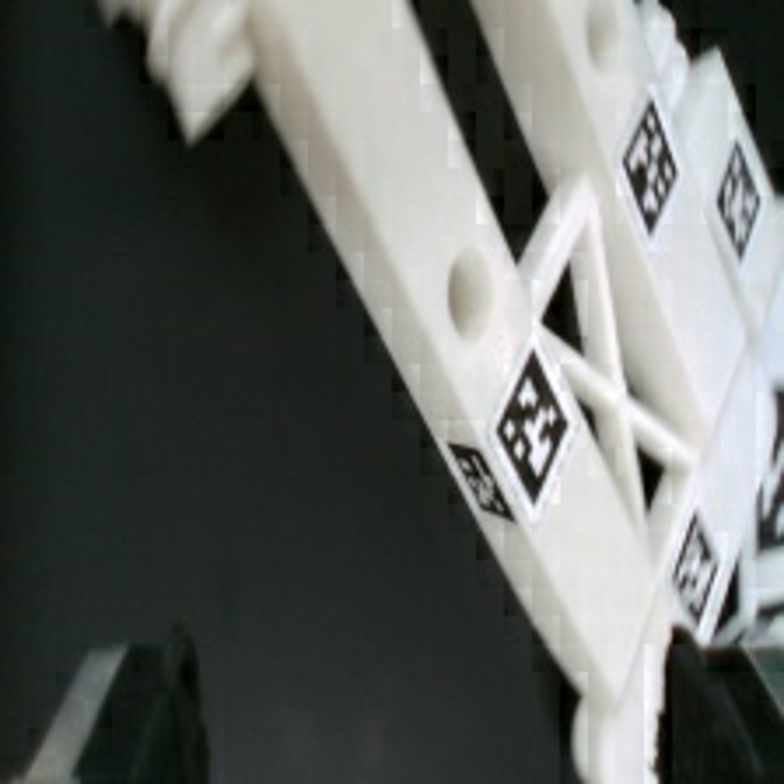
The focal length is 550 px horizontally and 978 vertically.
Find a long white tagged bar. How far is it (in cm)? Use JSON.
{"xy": [663, 215], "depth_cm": 19.5}
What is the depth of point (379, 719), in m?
0.183
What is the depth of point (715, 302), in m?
0.207
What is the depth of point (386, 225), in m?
0.149
